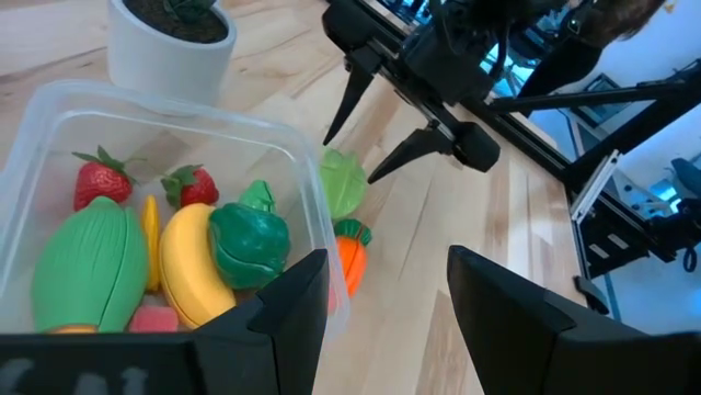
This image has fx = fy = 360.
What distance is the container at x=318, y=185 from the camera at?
approx. 25.9 cm
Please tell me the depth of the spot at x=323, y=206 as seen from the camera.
approx. 25.1 cm
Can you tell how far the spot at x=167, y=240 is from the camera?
approx. 22.1 cm
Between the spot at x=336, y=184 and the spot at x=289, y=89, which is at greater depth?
the spot at x=289, y=89
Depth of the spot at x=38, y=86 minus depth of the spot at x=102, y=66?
approx. -4.1 cm
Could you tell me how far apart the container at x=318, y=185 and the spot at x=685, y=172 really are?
approx. 426.8 cm
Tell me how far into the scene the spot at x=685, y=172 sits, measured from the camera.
approx. 322.2 cm
